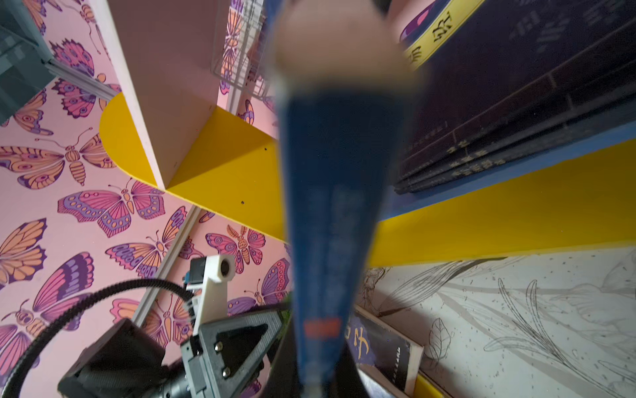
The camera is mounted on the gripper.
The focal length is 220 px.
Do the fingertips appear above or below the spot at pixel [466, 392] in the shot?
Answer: above
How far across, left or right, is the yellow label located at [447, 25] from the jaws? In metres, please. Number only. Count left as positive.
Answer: -0.110
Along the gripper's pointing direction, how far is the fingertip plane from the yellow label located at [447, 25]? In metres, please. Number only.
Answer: 0.152
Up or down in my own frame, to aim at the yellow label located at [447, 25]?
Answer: up
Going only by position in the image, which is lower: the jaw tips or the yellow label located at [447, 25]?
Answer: the jaw tips
